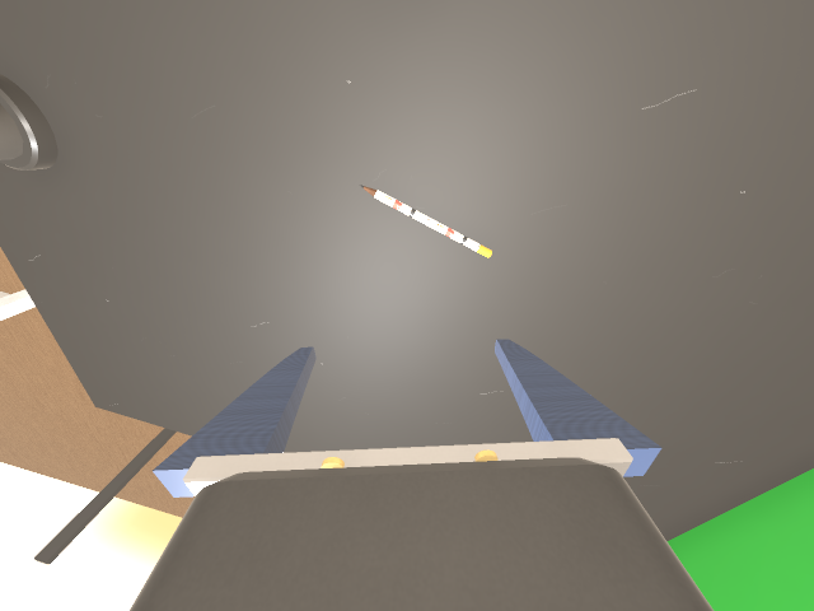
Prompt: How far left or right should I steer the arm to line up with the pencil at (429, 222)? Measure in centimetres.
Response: It comes to 2.8 cm to the right.

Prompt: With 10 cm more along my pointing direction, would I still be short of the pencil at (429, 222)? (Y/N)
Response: Y

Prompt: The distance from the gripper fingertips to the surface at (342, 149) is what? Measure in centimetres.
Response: About 22.7 cm from the surface at (342, 149).

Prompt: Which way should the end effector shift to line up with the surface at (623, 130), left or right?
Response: I'm going with right.

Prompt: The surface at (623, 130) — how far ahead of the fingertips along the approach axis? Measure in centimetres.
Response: Still 16.4 cm.

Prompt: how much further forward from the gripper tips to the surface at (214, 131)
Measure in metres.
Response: 0.234 m ahead.

